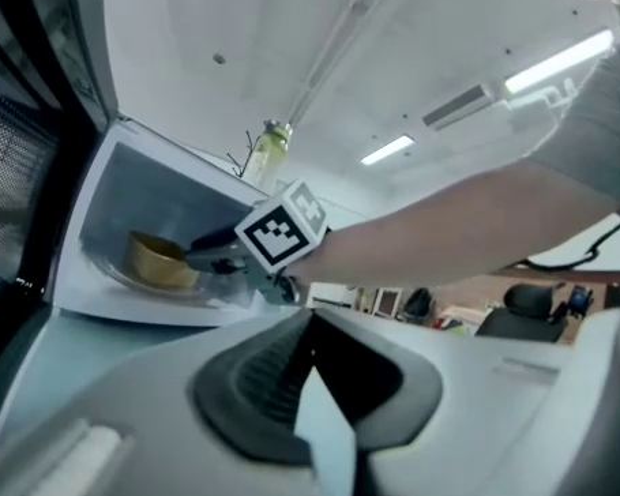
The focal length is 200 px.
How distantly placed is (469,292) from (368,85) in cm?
356.3

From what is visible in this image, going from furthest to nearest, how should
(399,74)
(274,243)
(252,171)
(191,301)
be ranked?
(399,74), (252,171), (191,301), (274,243)

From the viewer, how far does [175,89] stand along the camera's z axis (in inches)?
117.28

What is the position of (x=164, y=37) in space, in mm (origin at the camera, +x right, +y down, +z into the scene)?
(-2639, -3630, 1948)

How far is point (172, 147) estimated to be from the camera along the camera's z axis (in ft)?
0.68

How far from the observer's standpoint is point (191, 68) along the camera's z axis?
278.9 cm

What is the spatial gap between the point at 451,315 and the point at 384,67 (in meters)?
3.48

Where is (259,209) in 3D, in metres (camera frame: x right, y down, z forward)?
(-0.050, -0.038, 0.196)

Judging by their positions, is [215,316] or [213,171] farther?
[215,316]

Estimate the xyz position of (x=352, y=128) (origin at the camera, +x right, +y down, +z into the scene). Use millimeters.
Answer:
(873, -2338, 3597)

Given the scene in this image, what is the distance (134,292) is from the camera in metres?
0.24

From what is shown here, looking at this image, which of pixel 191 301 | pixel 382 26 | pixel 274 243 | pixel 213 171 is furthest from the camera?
pixel 382 26

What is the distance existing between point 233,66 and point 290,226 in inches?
167.90

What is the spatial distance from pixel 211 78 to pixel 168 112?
1170 mm

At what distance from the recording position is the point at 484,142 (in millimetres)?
1949

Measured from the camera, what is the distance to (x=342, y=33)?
1.70 m

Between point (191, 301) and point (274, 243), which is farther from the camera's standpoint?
point (191, 301)

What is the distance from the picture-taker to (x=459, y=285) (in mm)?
3015

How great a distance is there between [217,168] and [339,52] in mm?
2864

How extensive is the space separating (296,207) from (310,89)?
11.051ft

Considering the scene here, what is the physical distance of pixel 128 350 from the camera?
191mm

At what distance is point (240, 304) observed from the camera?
0.38 meters

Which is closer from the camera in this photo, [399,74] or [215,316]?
[215,316]
